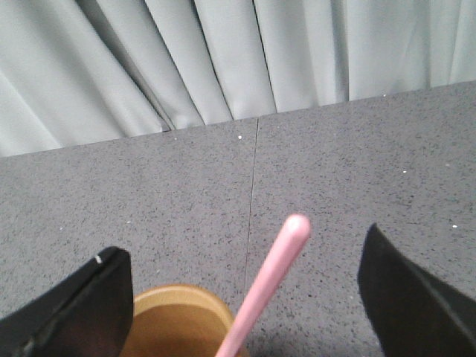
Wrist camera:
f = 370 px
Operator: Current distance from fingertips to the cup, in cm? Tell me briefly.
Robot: Approximately 11 centimetres.
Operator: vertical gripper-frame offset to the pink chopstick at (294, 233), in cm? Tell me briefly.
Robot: Estimate: 1 centimetre up.
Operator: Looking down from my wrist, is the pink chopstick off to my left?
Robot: no
